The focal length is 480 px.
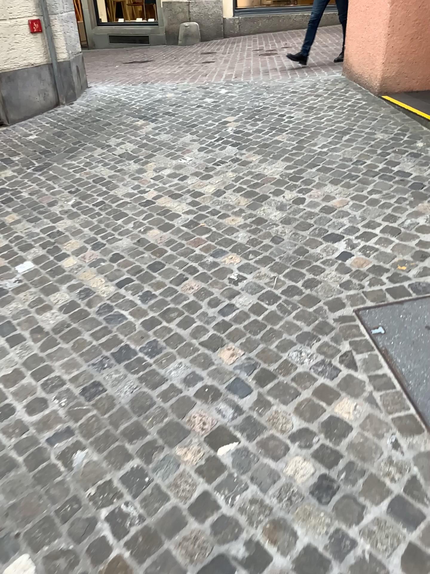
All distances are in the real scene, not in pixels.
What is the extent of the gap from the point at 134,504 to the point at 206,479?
24 centimetres

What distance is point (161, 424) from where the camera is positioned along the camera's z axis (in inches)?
69.5

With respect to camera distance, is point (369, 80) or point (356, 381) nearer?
point (356, 381)

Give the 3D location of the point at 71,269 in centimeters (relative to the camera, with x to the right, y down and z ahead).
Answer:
(-82, -7, 276)

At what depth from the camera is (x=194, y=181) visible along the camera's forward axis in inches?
138

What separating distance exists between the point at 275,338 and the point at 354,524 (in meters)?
0.83

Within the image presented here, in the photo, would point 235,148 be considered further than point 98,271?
Yes

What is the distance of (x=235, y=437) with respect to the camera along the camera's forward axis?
5.50 feet

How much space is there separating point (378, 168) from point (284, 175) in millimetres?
635

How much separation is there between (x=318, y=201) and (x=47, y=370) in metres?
1.87

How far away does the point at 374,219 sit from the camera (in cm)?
273

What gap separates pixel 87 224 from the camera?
10.5 feet

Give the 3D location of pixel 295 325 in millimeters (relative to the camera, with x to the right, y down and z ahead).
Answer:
(360, 195, 2113)

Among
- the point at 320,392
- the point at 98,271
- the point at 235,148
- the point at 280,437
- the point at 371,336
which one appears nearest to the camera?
the point at 280,437

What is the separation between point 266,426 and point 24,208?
2.66 metres

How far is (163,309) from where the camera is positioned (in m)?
2.33

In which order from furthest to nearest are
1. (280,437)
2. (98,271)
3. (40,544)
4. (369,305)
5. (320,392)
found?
(98,271), (369,305), (320,392), (280,437), (40,544)

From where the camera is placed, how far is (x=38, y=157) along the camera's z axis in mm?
4465

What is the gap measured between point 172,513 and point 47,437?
60 cm

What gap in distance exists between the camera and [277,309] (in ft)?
7.26

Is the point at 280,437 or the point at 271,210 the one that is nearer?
the point at 280,437

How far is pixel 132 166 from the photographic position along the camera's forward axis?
3.93 m

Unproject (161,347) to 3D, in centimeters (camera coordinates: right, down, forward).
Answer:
(-23, 29, 212)
